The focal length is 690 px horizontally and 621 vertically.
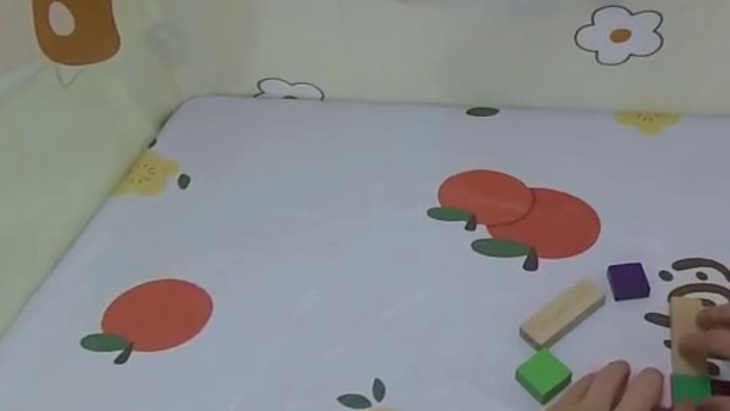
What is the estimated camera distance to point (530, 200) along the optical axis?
65.8cm

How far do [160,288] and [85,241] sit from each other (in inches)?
3.95

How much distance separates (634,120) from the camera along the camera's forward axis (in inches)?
28.39

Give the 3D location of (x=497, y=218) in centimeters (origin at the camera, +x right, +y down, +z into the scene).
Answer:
(12.3, 1.5, 64.8)

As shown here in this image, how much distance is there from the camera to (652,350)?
51.8 cm

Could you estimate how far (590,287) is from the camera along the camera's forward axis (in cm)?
56.9

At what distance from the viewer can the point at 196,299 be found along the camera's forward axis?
0.636 metres

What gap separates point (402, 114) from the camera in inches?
30.73

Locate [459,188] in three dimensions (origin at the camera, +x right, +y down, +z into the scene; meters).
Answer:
(0.092, -0.017, 0.683)

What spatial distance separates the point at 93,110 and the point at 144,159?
0.097 m

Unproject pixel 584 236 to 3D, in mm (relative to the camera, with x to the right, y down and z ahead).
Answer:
(199, 34, 614)

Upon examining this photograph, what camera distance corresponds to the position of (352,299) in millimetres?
609

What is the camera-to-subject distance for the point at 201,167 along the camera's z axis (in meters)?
0.755

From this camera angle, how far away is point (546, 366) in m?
0.523
